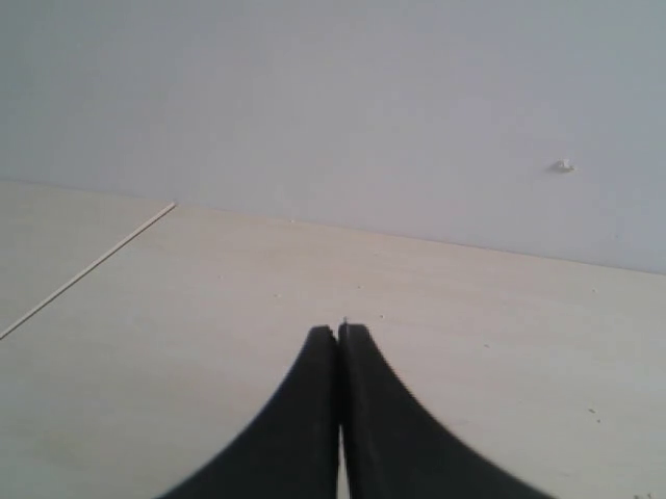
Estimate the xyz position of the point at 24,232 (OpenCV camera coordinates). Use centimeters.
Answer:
(-39.5, 0.8, 66.6)

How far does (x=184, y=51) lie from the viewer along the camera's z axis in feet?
2.191

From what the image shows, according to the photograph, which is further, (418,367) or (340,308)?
(340,308)

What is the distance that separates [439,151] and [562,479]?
1.325 ft

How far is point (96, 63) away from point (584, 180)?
655mm

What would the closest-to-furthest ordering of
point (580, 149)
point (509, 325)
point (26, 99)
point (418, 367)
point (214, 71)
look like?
point (418, 367) → point (509, 325) → point (580, 149) → point (214, 71) → point (26, 99)

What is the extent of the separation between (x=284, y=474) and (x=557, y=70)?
62.1 cm

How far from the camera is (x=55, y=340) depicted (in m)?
0.471

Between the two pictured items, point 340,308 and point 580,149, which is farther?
point 580,149

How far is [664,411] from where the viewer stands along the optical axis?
1.429 feet

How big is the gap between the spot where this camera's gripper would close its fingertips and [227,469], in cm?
5.7

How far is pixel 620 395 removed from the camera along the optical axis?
1.481 ft

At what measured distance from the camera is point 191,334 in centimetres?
49.1

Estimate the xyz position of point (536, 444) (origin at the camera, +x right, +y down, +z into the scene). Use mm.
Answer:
(156, 166, 394)

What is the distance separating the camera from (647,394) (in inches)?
17.86

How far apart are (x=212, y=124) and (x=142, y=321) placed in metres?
0.311

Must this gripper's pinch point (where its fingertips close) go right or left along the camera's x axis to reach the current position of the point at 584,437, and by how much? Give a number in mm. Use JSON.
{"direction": "right", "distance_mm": 196}

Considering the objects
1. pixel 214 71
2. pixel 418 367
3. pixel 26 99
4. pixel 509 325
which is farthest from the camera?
pixel 26 99

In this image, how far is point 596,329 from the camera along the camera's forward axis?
0.544 m

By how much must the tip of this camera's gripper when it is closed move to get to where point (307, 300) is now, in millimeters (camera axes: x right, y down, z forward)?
(-27, 50, 438)

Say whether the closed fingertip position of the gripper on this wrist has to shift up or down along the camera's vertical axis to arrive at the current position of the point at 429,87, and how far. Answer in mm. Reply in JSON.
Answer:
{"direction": "up", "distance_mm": 201}

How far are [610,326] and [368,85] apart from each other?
387 millimetres

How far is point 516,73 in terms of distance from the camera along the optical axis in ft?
1.960

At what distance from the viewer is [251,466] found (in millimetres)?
66

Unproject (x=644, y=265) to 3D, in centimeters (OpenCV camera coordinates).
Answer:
(40.7, 5.1, 67.2)

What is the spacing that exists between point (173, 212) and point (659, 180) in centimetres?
64.1

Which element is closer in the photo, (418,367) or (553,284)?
(418,367)
